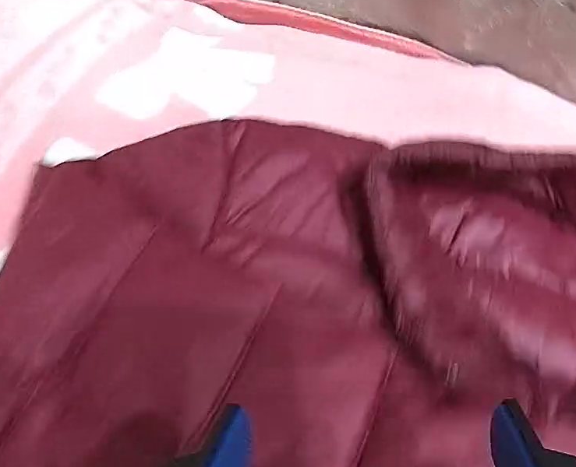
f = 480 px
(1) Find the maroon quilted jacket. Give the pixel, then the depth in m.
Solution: (252, 317), 0.198 m
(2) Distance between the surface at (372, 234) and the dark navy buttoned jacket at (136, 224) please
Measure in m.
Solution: not in frame
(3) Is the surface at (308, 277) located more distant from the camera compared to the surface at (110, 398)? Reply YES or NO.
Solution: YES
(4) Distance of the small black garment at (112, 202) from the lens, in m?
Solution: not in frame
